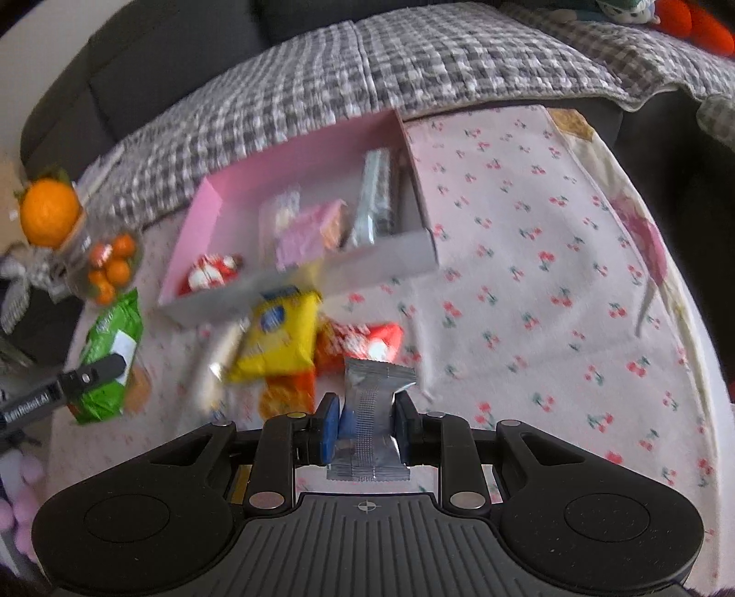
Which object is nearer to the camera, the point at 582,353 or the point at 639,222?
the point at 582,353

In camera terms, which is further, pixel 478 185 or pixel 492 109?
pixel 492 109

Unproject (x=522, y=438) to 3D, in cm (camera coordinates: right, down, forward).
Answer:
(4.0, 3.2, 7.9)

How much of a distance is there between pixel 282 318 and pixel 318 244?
58 millimetres

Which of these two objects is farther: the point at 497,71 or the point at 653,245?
the point at 497,71

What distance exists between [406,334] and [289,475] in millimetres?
180

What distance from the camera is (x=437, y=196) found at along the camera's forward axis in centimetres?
29.4

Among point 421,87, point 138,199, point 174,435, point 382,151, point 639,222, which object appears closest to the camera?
point 639,222

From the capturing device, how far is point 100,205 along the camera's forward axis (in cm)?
47.0

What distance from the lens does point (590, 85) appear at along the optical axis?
0.275 metres

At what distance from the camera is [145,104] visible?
2.215 feet

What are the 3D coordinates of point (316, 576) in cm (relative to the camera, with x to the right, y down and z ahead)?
(-0.8, 3.8, 3.9)

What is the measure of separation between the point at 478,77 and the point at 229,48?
0.683m

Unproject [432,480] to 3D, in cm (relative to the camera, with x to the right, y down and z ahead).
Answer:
(3.6, 9.1, 17.4)

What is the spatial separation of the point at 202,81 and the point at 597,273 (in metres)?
0.944

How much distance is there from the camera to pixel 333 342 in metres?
0.217

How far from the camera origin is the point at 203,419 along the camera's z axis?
212mm

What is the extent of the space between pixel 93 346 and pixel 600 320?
0.360 meters

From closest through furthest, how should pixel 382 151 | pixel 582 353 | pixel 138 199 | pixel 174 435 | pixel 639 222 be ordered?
pixel 582 353, pixel 639 222, pixel 174 435, pixel 382 151, pixel 138 199

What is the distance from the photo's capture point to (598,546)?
37 mm

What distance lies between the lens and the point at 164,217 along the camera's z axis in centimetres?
43.8

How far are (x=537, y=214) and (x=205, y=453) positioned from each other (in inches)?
11.02

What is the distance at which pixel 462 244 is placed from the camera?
25.9cm
